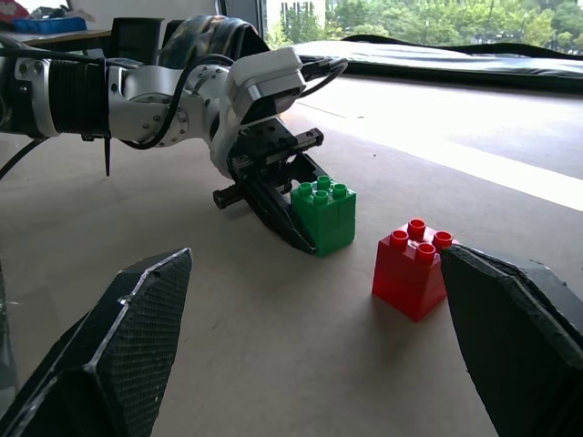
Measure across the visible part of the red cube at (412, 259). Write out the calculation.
Real size ≈ 5.2 cm
Edges: (405, 315), (418, 218)
Apparent size = √((418 - 405)² + (315 - 218)²) = 98 px
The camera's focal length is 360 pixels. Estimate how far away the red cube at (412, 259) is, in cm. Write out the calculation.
Distance = focal length × real size / apparent size = 360 × 5.2 / 98 = 19.1 cm
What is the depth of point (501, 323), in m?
0.07
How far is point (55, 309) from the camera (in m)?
0.21
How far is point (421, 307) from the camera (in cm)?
18.4
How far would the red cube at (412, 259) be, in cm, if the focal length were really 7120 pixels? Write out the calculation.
Distance = focal length × real size / apparent size = 7120 × 5.2 / 98 = 377.8 cm
